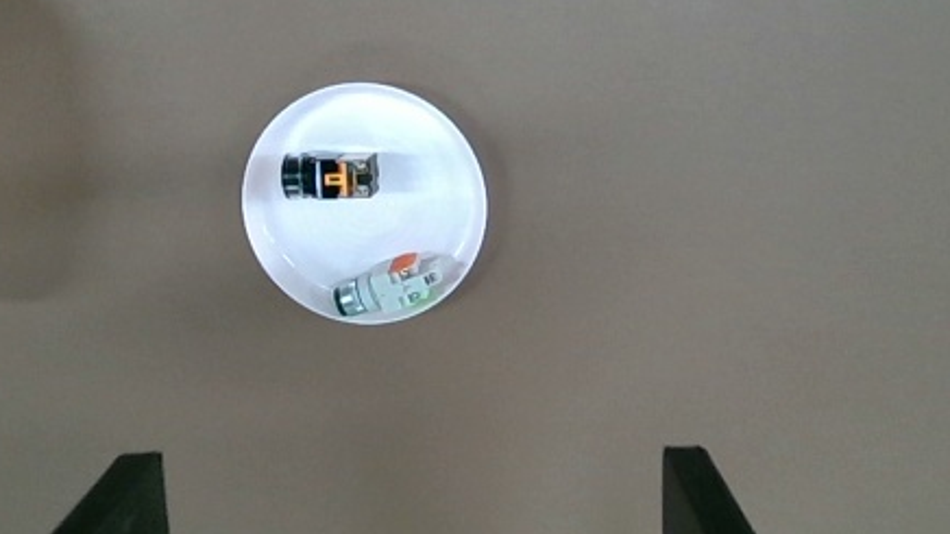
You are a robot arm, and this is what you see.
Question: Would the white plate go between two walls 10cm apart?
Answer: No.

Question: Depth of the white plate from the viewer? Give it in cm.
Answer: Estimated at 65.0cm.

